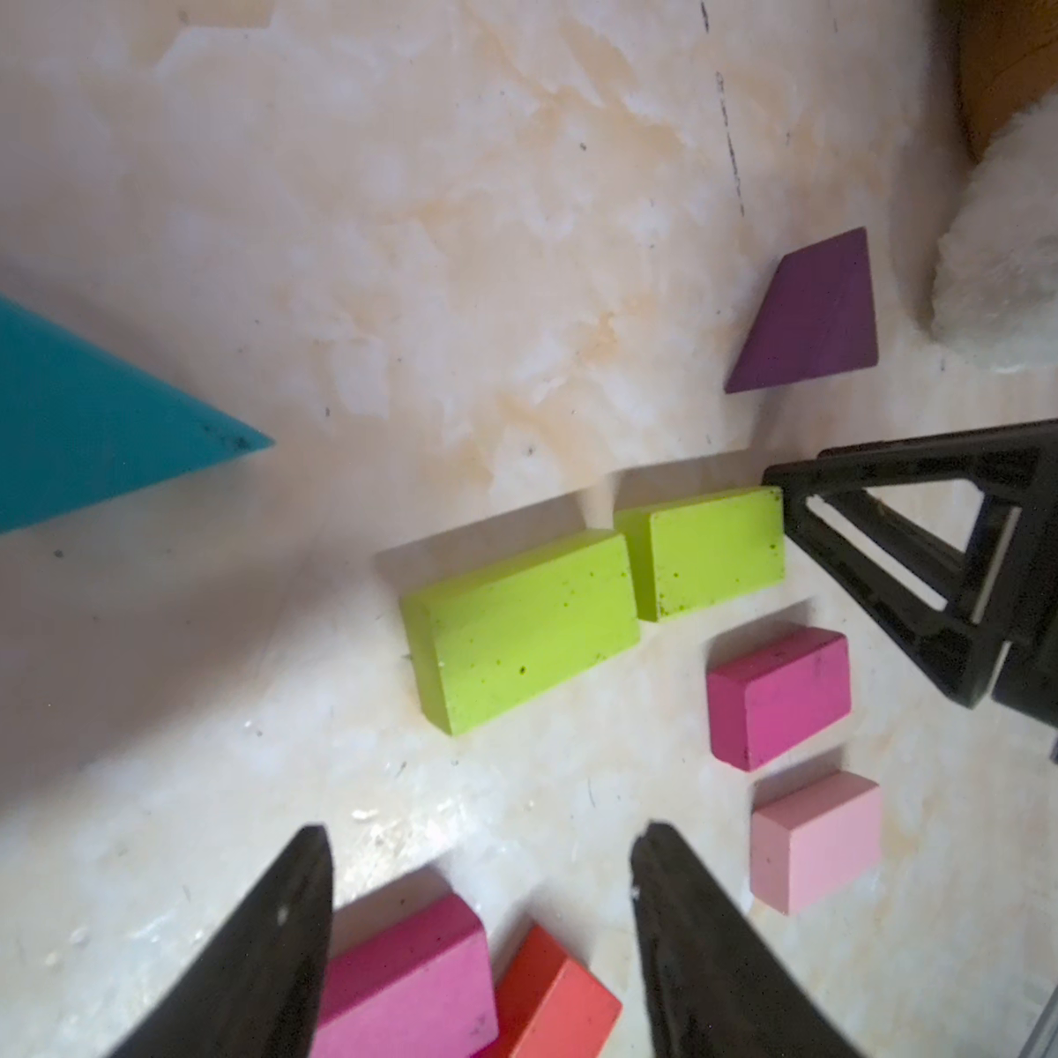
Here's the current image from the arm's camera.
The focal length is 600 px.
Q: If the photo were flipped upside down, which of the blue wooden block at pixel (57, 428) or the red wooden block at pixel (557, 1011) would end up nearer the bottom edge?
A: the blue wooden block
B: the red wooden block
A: A: the blue wooden block
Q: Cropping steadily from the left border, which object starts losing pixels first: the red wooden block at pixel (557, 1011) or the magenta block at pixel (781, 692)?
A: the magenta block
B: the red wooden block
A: B: the red wooden block
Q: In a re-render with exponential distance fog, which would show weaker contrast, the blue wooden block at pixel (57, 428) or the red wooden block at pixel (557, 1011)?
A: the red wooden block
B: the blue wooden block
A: A: the red wooden block
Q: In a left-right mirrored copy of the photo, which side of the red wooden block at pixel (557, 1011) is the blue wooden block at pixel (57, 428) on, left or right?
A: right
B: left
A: A: right
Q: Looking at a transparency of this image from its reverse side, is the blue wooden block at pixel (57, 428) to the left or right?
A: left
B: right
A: B: right
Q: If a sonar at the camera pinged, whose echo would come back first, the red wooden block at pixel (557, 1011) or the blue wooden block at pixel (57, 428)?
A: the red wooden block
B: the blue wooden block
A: B: the blue wooden block
